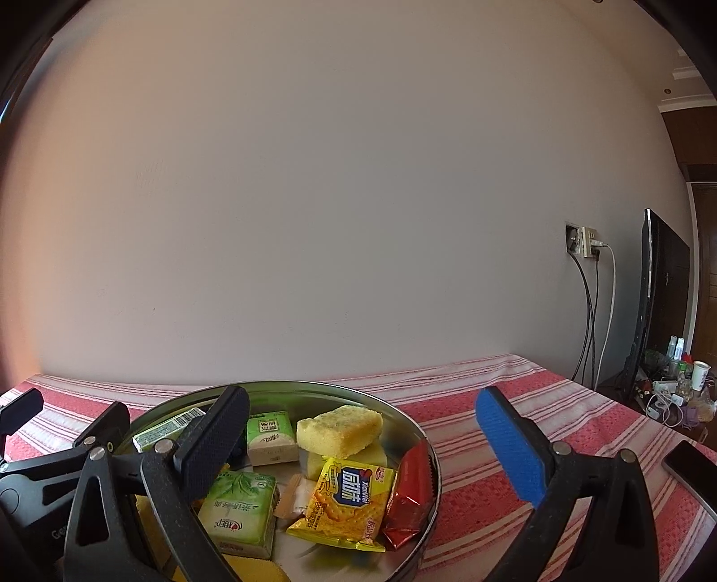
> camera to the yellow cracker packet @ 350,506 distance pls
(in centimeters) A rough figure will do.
Approx. 16 cm.
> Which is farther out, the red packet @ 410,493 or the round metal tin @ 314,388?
The round metal tin.
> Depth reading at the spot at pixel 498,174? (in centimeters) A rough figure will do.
Approx. 55 cm.
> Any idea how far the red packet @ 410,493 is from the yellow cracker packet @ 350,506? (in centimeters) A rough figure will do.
Approx. 5 cm.
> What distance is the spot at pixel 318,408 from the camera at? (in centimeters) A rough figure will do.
Approx. 29 cm.
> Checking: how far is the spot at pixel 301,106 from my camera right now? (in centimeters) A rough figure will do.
Approx. 44 cm.
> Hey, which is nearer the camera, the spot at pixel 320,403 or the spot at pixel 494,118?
The spot at pixel 320,403.
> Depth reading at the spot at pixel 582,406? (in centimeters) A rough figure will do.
Approx. 31 cm.
